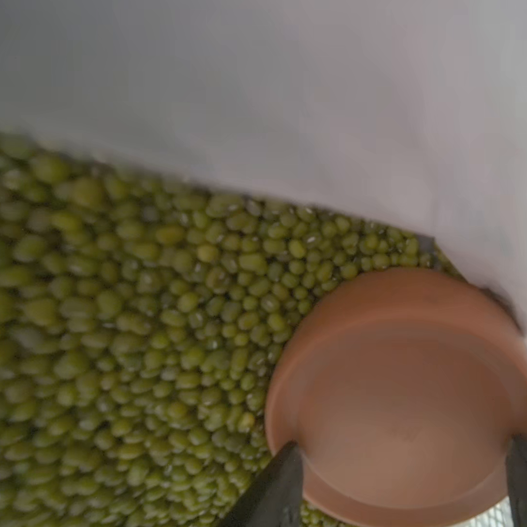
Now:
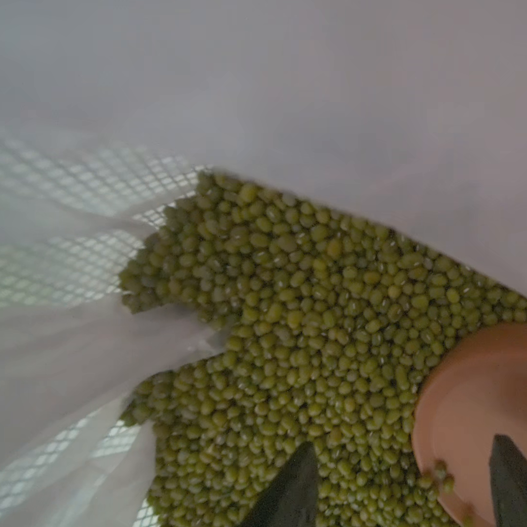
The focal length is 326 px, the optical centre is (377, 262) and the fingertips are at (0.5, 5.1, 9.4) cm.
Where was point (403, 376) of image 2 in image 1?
[242, 362]
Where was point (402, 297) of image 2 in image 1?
[224, 255]
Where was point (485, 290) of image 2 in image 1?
[337, 237]
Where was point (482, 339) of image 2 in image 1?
[341, 300]
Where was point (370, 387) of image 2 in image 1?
[202, 379]
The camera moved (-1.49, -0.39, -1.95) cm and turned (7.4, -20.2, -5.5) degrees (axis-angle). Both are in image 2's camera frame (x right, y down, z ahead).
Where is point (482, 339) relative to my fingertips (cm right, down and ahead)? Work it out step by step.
Match in image 1: (341, 300)
Lens distortion: small
Without the rotation = (341, 300) rotated by (-7.4, 20.2, 5.5) degrees = (452, 347)
Disparity in x = 452 - 482 = -30 px
Pixels from centre = 452 - 377 = 75 px
Depth = (focal length × move right - pixels from centre × move ahead) / disparity = (326 × (-1.49) - 75 × (-1.95)) / (-30) = (-485.74 - (-146.25)) / (-30) = -339.49 / (-30) = 11.3 cm
Right of the camera ≈ 3.6 cm
Down from the camera ≈ 2.5 cm
Offset = (right, down, depth) - fingertips = (3.6, 2.5, 11.3) - (0.5, 5.1, 9.4) = (3.1, -2.6, 1.9) cm
Between the fingers? no
